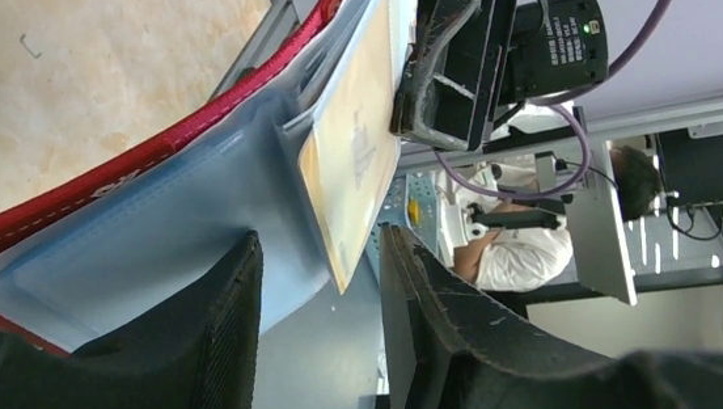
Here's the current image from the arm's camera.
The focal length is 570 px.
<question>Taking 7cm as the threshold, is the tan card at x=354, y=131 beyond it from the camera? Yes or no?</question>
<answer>yes</answer>
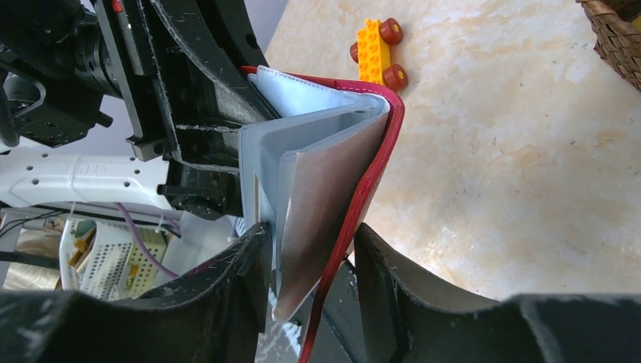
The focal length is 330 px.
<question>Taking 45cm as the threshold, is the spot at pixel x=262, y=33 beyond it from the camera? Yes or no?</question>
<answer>yes</answer>
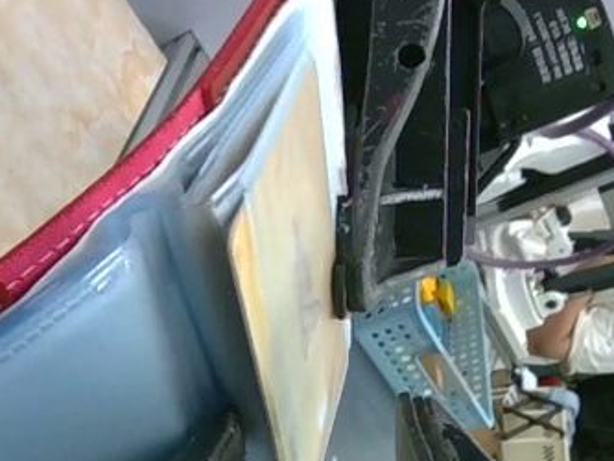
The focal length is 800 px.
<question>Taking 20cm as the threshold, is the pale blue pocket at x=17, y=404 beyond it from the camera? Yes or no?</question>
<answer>no</answer>
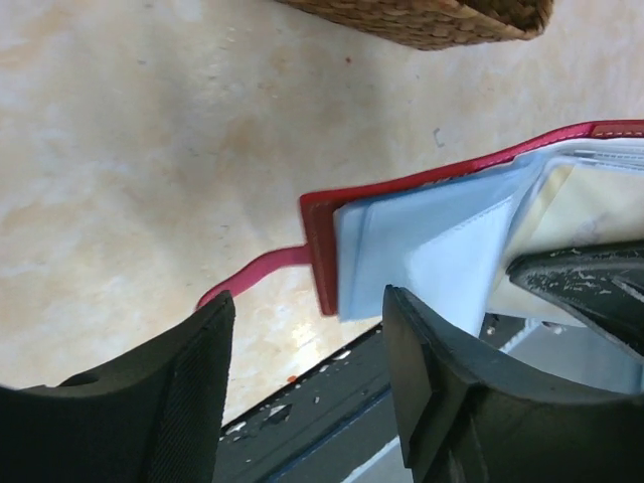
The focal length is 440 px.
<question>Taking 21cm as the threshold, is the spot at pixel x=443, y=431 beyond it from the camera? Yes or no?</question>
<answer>no</answer>
